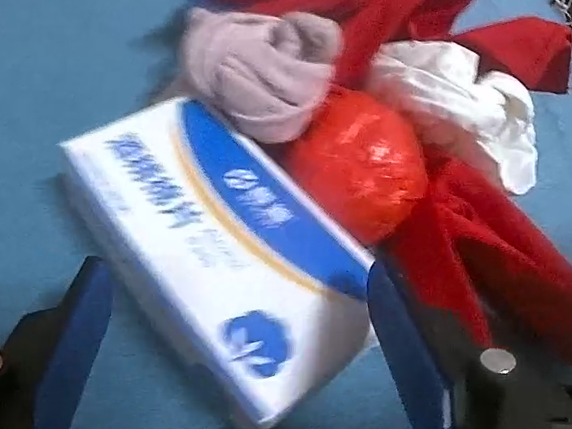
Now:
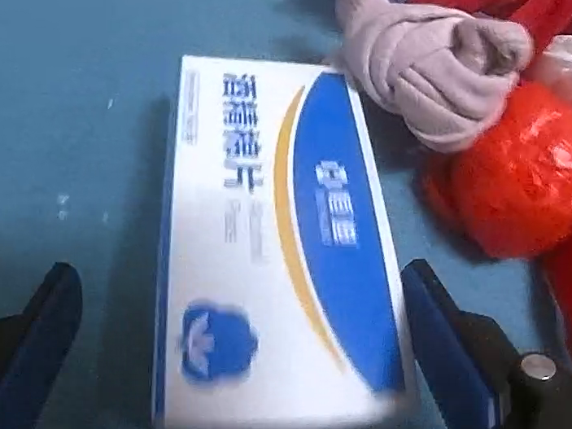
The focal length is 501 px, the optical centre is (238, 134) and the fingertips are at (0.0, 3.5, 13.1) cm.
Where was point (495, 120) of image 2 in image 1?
[315, 113]
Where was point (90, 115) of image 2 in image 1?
out of view
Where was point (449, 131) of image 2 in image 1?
[267, 112]
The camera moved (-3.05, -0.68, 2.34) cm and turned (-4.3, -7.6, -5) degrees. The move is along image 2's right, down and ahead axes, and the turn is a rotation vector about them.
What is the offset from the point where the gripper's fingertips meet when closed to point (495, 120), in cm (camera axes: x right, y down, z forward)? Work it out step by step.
In image 1: (315, 113)
Lens distortion: too large to triangulate
Depth ≈ 13.7 cm
Right of the camera ≈ 7.8 cm
Down from the camera ≈ -0.4 cm
Offset = (right, down, depth) − fingertips = (7.8, -0.4, 13.7) − (0.0, 3.5, 13.1) = (7.8, -3.9, 0.6) cm
Would closing now pinch that exact spot? no
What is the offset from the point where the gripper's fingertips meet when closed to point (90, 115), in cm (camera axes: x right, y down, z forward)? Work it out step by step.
In image 1: out of view, so can't triangulate
Depth ≈ 17.2 cm
Right of the camera = (x − centre x) × depth / focal length = (90 − 238) × 17.2 / 501 = -5.1 cm
Down from the camera = (y − centre y) × depth / focal length = (115 − 134) × 17.2 / 501 = -0.7 cm
Offset = (right, down, depth) − fingertips = (-5.1, -0.7, 17.2) − (0.0, 3.5, 13.1) = (-5.1, -4.2, 4.1) cm
Would closing now pinch that exact spot? no
